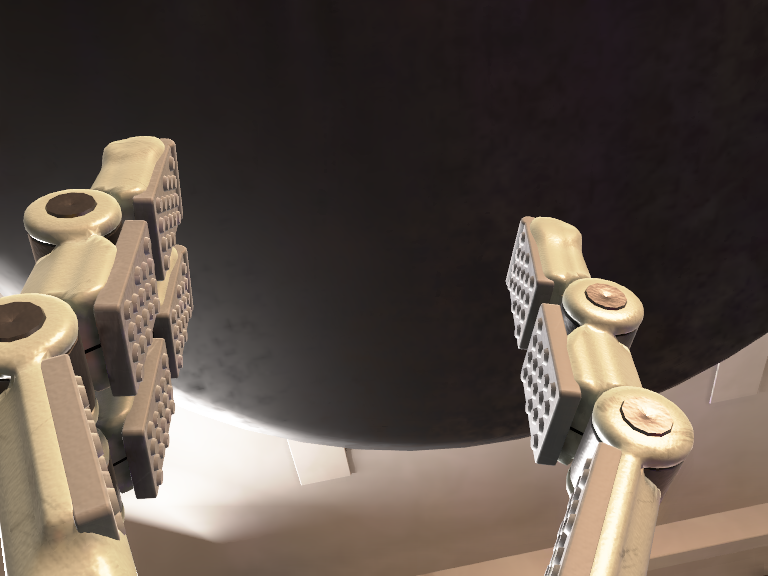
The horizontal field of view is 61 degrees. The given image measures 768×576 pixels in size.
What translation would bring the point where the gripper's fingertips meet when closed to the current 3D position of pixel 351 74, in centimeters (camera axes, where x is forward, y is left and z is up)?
(76.7, 3.8, 28.9)

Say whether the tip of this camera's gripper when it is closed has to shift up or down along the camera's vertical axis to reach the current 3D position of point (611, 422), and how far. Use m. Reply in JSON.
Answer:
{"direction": "down", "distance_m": 0.027}

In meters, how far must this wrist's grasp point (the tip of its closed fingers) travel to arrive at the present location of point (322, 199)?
0.88

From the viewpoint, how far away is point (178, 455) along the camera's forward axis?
9.444 feet

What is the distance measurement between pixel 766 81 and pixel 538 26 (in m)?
0.39

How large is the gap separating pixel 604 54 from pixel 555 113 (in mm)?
104

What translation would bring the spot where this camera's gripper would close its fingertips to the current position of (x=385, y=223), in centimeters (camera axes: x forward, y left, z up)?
(90.7, -1.0, 9.6)

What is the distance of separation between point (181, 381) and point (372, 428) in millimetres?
383

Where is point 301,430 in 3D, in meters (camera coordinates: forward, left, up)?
(1.287, 0.162, -0.279)

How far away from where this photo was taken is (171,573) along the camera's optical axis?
3.34 metres

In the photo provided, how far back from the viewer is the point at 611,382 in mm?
108

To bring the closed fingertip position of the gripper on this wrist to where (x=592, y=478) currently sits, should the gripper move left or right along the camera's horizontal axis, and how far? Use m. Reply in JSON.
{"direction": "right", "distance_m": 0.036}

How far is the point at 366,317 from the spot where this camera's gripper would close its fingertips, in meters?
1.01

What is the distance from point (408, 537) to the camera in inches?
135.96

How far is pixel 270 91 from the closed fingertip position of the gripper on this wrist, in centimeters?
82.2

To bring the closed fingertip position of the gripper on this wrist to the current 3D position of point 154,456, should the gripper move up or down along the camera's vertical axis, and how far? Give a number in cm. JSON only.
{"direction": "down", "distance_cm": 3.7}

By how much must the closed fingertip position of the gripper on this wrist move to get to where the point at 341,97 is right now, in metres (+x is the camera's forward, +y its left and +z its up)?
(0.783, 0.053, 0.262)

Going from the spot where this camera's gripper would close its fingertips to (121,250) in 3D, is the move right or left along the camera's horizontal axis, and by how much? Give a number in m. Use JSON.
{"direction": "left", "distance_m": 0.034}

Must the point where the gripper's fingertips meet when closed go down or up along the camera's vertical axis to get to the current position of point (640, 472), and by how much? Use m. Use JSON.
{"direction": "down", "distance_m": 0.034}

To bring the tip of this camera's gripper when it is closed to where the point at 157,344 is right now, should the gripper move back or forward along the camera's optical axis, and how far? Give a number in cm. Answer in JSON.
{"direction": "back", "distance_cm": 2.2}
